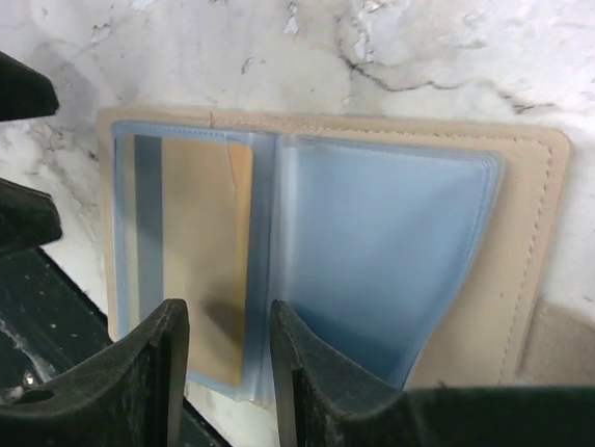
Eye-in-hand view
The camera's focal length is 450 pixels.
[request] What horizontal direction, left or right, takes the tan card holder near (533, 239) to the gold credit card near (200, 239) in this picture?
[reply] Left
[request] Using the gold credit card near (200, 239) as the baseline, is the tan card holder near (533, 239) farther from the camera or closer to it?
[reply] Closer
